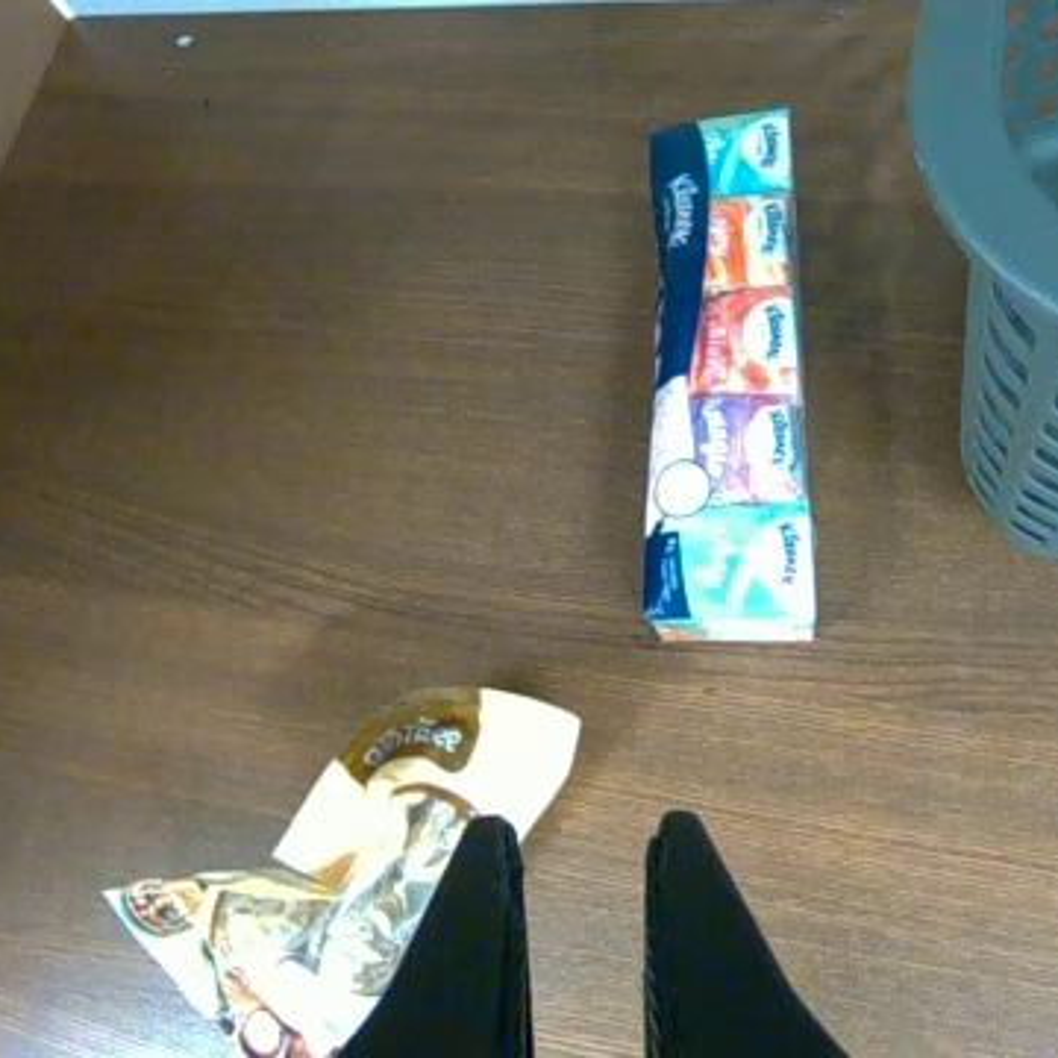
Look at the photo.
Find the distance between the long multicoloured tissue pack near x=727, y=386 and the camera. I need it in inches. 17.4in.
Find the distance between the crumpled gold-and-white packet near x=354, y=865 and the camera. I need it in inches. 16.3in.
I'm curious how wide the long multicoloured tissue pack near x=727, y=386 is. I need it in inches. 2.6in.
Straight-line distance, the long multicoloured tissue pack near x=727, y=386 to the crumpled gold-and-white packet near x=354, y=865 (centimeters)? 27.0cm.
